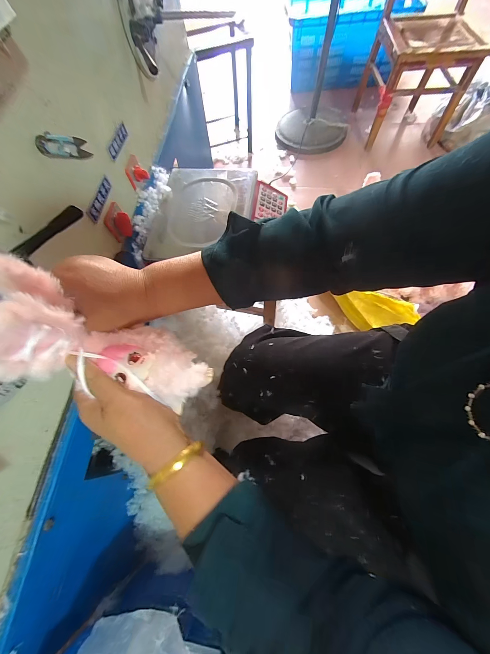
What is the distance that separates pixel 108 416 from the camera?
0.722 ft

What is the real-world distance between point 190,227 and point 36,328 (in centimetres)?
45.3

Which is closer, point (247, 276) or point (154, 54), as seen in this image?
point (247, 276)

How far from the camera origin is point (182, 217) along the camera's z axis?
587 millimetres

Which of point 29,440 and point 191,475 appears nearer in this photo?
point 191,475

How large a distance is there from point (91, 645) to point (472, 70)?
222.1 cm

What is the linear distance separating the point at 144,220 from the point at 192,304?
41.4 cm

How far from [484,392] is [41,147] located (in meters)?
0.55

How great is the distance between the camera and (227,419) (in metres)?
0.73

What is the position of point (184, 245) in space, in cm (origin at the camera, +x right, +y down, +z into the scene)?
(-13.3, -17.9, 55.5)

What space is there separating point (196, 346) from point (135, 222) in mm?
316

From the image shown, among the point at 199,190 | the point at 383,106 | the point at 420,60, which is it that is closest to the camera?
the point at 199,190

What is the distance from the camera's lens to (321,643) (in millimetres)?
172

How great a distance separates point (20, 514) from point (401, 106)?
2.47m

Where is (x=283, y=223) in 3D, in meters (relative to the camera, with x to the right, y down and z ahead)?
(0.041, -0.110, 0.269)

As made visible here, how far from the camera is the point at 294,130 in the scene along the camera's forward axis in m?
1.47

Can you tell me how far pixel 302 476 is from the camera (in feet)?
1.28

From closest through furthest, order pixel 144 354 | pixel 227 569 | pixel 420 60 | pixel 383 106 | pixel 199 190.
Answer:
1. pixel 227 569
2. pixel 144 354
3. pixel 199 190
4. pixel 420 60
5. pixel 383 106

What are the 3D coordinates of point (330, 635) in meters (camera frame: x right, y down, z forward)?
(0.058, 0.210, 0.172)

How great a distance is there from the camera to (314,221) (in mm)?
258

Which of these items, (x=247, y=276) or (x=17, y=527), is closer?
(x=247, y=276)

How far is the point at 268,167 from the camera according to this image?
1.46 meters

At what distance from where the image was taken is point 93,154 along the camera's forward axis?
448mm
